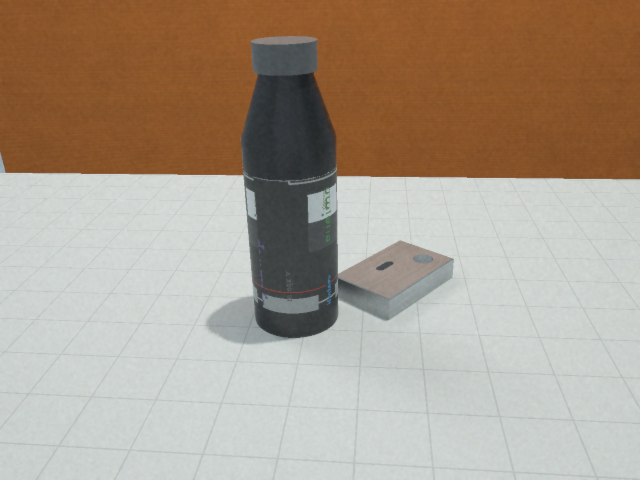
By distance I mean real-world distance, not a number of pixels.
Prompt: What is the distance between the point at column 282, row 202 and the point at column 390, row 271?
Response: 96 mm

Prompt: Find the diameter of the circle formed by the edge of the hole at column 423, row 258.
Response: 12 mm

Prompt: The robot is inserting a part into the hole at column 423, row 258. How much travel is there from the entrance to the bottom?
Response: 4 mm

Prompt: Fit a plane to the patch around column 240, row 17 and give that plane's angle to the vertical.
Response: 0 degrees

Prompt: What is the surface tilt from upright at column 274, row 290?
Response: 0 degrees

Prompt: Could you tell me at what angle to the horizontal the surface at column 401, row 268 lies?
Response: 0 degrees

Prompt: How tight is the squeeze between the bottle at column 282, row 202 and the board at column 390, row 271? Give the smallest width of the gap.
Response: 5 mm

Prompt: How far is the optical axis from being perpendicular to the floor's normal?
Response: 25 degrees

